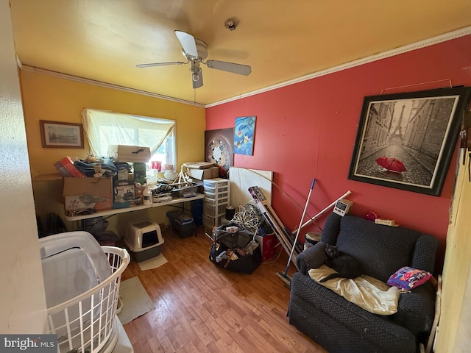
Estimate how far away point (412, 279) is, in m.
1.362
